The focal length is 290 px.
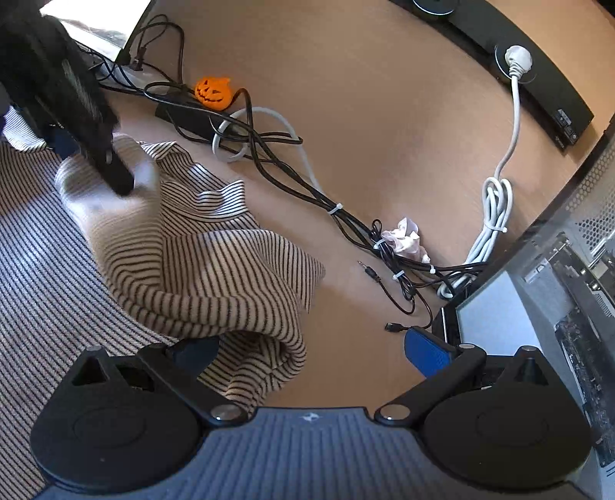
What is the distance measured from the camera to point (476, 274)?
1.136 ft

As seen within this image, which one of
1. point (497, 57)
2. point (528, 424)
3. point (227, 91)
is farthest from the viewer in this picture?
point (227, 91)

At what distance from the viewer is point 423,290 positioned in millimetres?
372

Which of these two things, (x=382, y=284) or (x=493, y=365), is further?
(x=382, y=284)

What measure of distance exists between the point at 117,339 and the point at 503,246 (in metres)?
0.424

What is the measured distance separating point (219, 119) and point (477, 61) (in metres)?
0.335

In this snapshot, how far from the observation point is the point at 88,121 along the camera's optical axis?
9.5cm

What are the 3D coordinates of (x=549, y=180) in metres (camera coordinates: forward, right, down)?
(0.284, 0.329, -0.114)

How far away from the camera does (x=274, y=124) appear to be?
36.8 centimetres

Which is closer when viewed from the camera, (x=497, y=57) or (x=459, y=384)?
(x=459, y=384)

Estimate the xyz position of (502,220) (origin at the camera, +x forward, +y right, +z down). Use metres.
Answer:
(0.308, 0.246, -0.055)

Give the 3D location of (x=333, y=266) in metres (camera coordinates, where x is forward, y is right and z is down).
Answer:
(0.310, 0.024, 0.004)

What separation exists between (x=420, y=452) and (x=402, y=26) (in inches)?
16.02

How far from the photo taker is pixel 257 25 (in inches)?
11.84

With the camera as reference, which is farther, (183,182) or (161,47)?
(161,47)

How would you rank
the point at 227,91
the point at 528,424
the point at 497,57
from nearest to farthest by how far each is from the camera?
1. the point at 528,424
2. the point at 497,57
3. the point at 227,91

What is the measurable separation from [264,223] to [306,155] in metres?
0.118

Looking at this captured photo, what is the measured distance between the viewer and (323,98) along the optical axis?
1.103 feet

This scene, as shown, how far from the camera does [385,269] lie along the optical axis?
1.194ft

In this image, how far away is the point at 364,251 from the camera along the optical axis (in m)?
0.369

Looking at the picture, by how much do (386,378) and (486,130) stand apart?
1.049ft

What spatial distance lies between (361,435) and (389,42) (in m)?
0.394

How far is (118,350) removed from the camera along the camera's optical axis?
12.8cm
